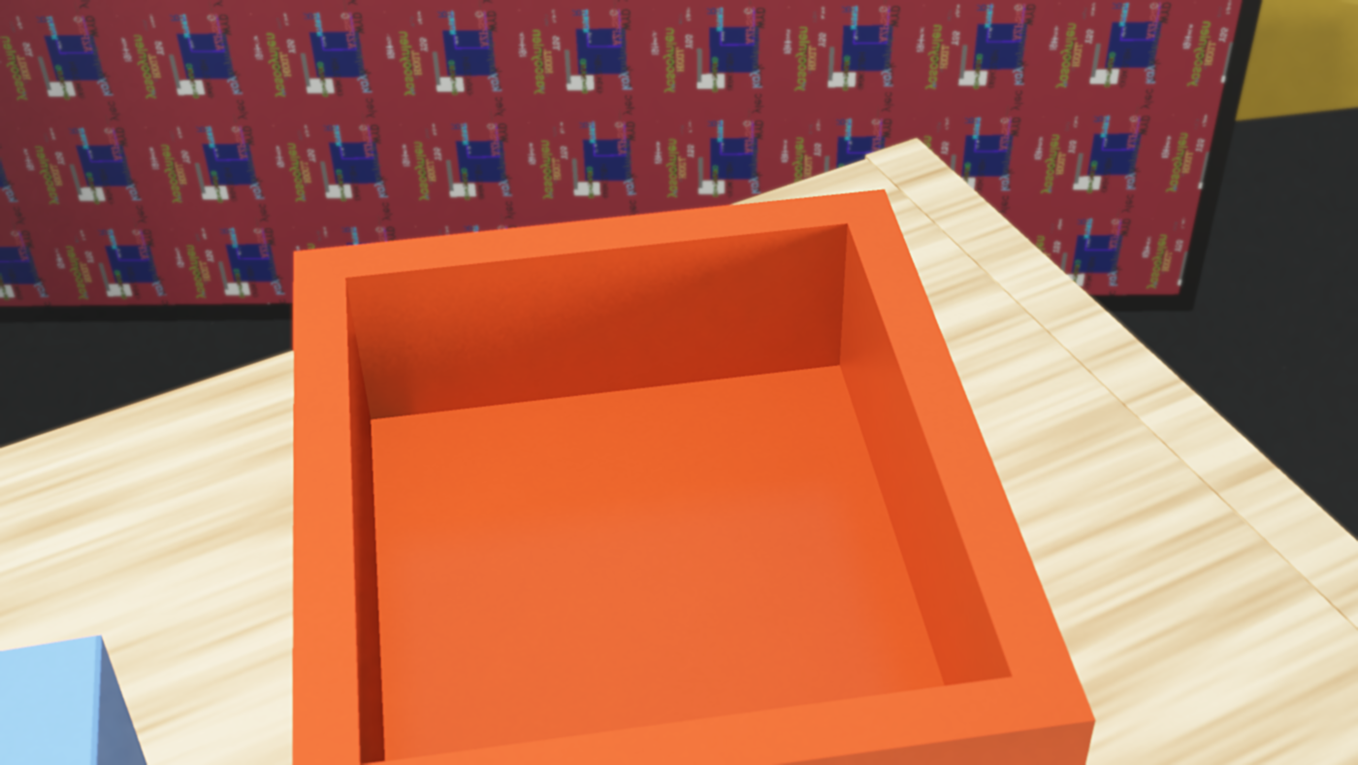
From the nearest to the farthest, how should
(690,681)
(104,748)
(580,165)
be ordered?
(104,748)
(690,681)
(580,165)

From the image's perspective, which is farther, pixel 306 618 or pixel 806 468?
pixel 806 468

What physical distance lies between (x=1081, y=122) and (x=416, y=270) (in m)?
0.61

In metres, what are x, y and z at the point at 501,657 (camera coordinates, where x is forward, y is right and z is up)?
(0.232, -0.023, -0.035)

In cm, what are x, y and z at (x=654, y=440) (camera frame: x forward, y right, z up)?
(26.0, -0.4, -0.8)

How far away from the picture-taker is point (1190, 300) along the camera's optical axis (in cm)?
87.8

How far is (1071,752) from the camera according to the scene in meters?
0.19

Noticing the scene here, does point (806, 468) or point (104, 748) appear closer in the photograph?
point (104, 748)

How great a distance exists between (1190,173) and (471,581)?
0.65 m

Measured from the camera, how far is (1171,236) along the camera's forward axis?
2.793 ft

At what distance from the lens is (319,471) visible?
0.720 feet

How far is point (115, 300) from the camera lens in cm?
88.0

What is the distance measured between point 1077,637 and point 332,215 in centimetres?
65.4

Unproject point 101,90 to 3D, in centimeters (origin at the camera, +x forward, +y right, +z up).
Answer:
(80.0, -25.2, 12.7)

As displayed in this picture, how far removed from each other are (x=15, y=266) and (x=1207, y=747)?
75.3 centimetres

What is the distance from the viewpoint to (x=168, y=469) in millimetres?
262

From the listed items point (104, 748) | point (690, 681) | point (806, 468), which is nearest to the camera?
point (104, 748)

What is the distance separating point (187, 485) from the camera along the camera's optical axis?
0.26 metres

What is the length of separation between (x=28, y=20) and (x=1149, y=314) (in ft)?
2.09

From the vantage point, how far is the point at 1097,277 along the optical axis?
86.8 cm

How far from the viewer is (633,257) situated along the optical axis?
0.25 m

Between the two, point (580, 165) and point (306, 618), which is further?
point (580, 165)

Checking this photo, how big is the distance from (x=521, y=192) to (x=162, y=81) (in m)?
0.16
